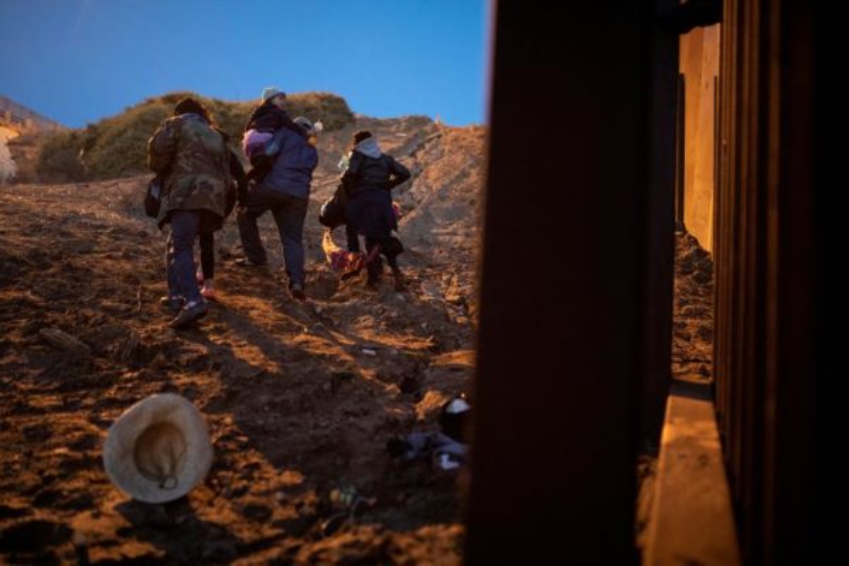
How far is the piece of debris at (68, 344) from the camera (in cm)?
405.1
